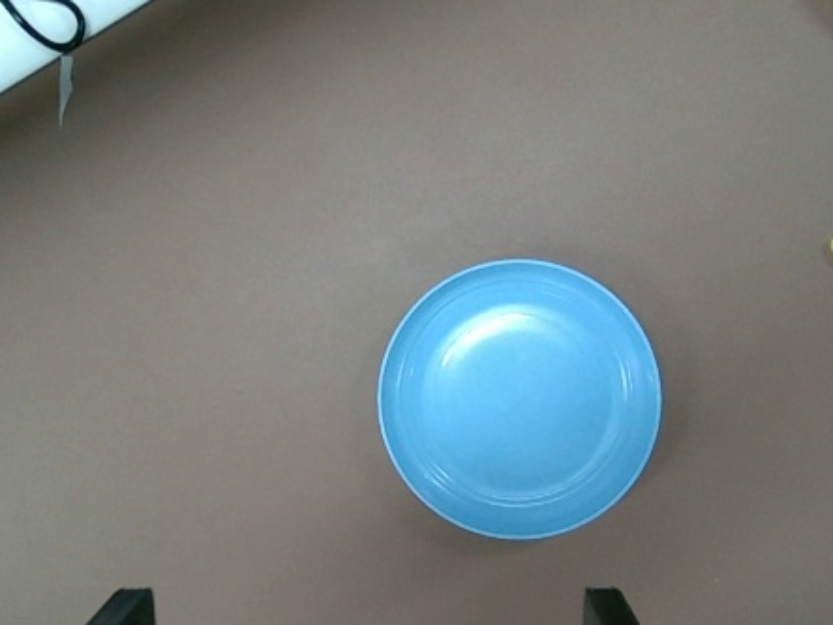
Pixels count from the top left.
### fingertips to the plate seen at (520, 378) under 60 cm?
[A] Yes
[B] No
[A] Yes

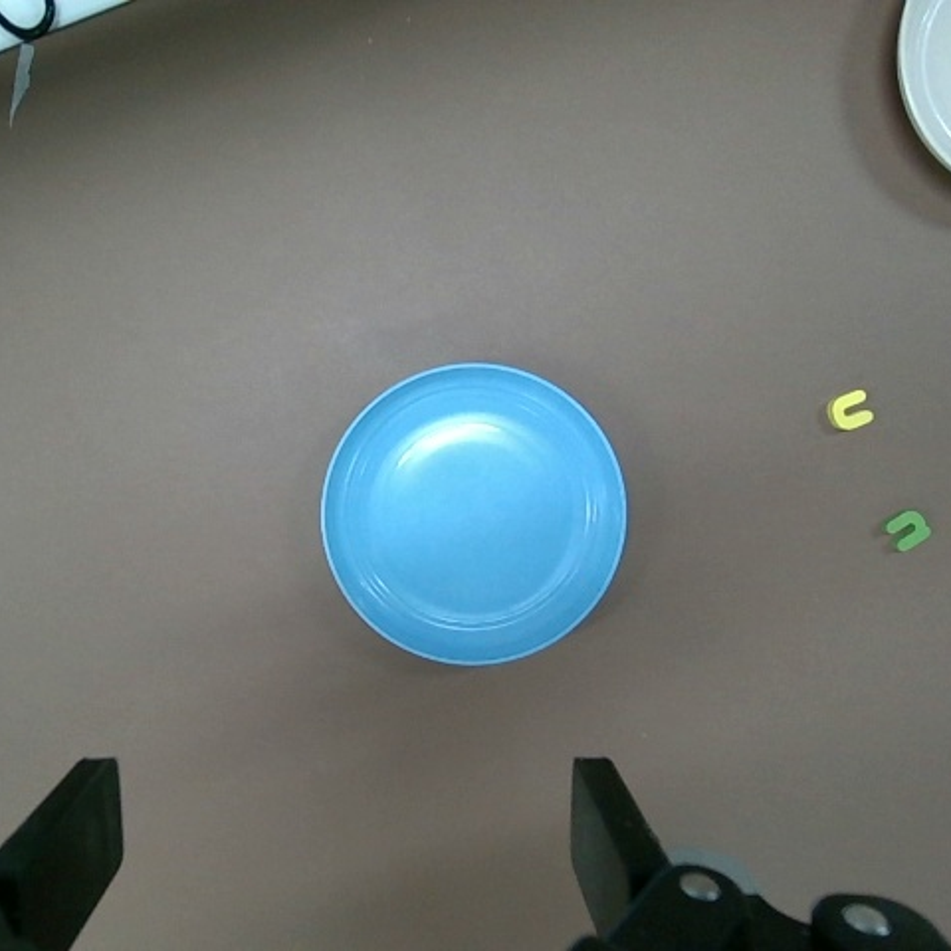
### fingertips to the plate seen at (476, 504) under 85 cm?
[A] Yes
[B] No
[A] Yes

